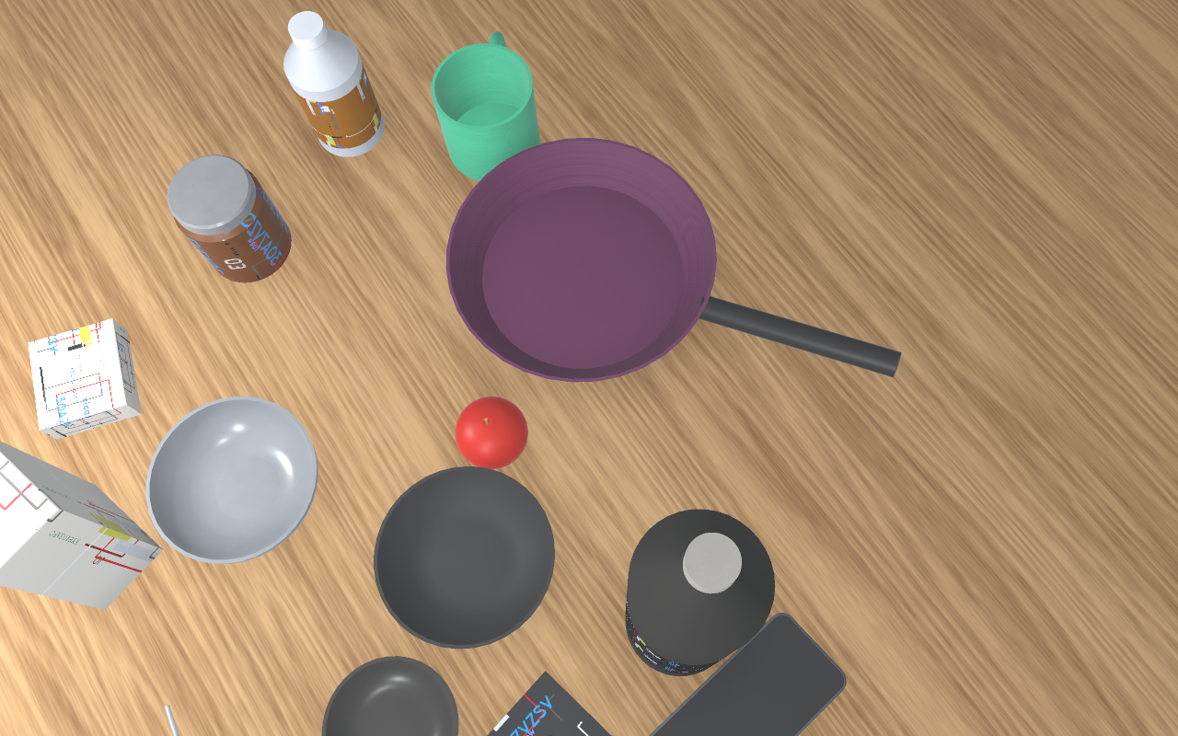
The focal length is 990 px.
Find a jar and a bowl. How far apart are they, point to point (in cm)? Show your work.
Jar: pixel (229, 218), depth: about 83.1 cm
Bowl: pixel (464, 557), depth: about 83.3 cm
Offset in the image plane: about 34.5 cm
Depth offset = 83.3 - 83.1 = 0.2 cm
Total distance = sqrt(offset in the image plane^2 + depth offset^2) = sqrt(34.5^2 + 0.2^2) = 34.5 cm
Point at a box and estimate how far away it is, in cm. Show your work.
Position in the image: (84, 379)
Opposite edges: (69, 330), (97, 427)
Span in pixels = sqrt((97 - 69)^2 + (427 - 330)^2) = 101 px
True span: about 9.1 cm
Depth = focal length * true span / span in pixels = 990 * 9.1 / 101 = 89.2 cm
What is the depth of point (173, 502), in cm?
84.0
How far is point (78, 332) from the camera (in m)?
0.884
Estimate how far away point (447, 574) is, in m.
0.828
